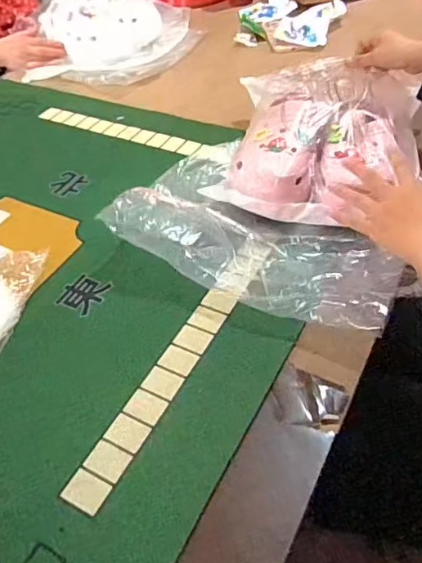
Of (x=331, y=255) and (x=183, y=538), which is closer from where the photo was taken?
(x=183, y=538)

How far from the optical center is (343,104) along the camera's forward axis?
2.191 feet

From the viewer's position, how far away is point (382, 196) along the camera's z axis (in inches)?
21.65

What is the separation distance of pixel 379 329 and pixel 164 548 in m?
0.288

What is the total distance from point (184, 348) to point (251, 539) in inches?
8.10

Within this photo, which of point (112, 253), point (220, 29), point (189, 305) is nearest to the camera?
point (189, 305)

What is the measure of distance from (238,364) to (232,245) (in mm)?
157

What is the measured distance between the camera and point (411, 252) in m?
0.501

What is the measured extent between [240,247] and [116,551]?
14.14 inches

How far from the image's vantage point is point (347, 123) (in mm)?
645

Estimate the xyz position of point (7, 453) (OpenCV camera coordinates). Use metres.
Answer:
(-0.196, 0.165, 0.498)

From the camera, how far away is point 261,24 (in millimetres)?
1140

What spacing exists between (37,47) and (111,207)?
28.49 inches

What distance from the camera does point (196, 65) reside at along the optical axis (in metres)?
1.078

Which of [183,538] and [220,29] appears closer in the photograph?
[183,538]

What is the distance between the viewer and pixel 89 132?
2.934 feet

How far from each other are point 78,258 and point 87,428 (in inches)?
9.60

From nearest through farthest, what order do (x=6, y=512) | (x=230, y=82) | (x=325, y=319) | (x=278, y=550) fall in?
(x=278, y=550), (x=6, y=512), (x=325, y=319), (x=230, y=82)

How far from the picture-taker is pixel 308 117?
2.144 ft

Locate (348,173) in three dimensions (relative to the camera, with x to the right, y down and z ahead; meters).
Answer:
(0.165, -0.129, 0.593)

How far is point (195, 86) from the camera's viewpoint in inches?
41.18

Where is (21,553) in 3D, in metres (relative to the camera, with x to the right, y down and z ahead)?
(-0.158, 0.227, 0.436)

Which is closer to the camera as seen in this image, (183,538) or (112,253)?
(183,538)
